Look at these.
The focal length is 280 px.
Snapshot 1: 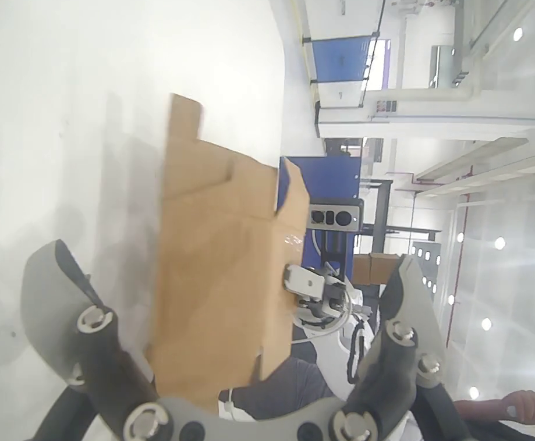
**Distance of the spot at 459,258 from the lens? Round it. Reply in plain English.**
Somewhere near 6.4 m.

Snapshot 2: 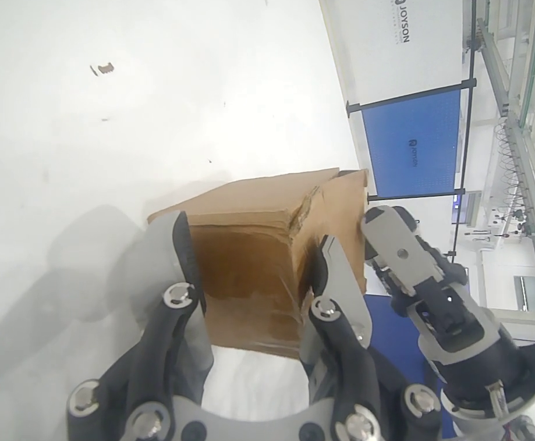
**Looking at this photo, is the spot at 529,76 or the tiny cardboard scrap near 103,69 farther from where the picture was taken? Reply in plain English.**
That would be the spot at 529,76.

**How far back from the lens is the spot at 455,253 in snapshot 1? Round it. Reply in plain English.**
Roughly 6.5 m from the viewpoint.

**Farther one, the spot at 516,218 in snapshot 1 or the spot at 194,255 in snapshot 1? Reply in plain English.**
The more distant is the spot at 516,218 in snapshot 1.

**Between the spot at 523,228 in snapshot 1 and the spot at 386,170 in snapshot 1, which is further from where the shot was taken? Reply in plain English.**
Looks like the spot at 386,170 in snapshot 1.

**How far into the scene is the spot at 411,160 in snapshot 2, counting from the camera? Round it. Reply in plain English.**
I'd say 3.5 m.

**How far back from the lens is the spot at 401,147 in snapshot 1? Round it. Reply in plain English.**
Somewhere near 6.9 m.

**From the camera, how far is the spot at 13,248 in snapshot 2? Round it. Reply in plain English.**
The depth is 0.1 m.

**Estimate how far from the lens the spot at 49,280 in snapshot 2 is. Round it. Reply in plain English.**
Estimated at 0.1 m.

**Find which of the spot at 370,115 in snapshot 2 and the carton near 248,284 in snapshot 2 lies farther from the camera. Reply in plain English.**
Farther: the spot at 370,115 in snapshot 2

